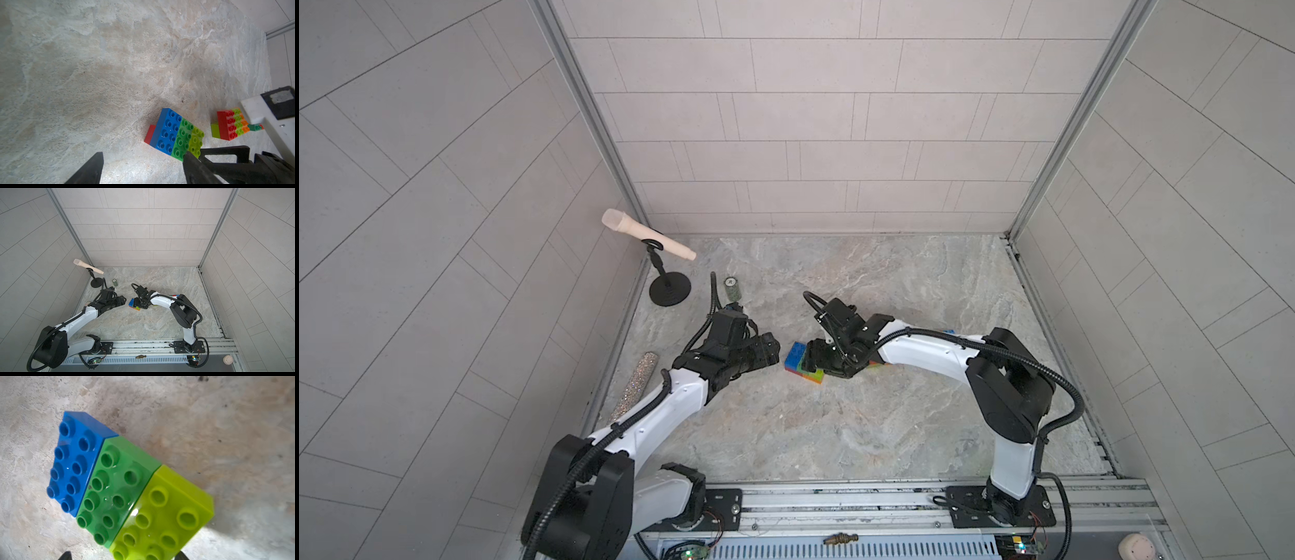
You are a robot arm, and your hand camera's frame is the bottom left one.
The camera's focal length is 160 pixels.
Verify: the surface at x=84, y=552 has smaller depth from the camera than the lime brick at x=160, y=526. Answer yes or no.

no

I want the one farther from the camera, the surface at x=221, y=534 or the surface at x=14, y=441.

The surface at x=14, y=441 is further.

Estimate how far from the lens the surface at x=54, y=543 is.

The depth is 20.4 cm.

